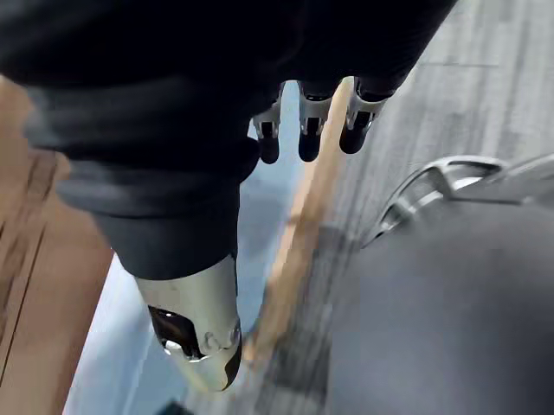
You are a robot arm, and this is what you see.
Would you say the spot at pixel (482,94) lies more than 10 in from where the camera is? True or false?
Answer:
true
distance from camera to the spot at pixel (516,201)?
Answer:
approx. 5.9 in
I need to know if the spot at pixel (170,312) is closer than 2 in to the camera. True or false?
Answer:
false
